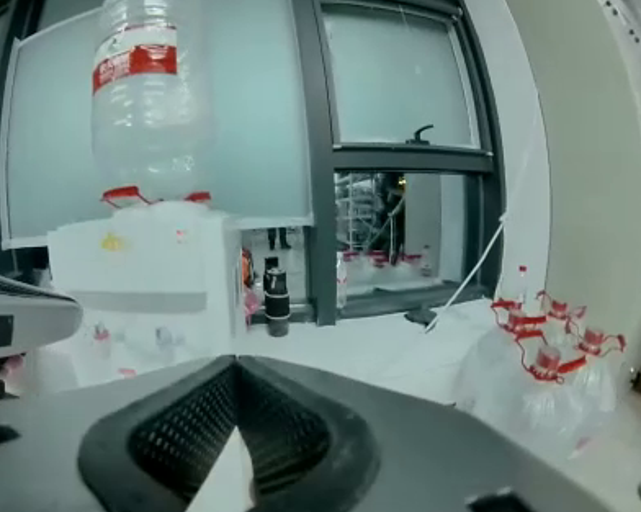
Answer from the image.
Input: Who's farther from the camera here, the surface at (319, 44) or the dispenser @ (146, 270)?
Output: The surface at (319, 44).
